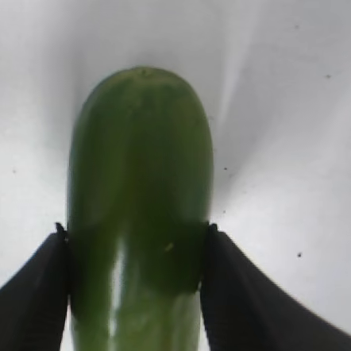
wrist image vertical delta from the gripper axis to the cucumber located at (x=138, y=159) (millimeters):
up by 36
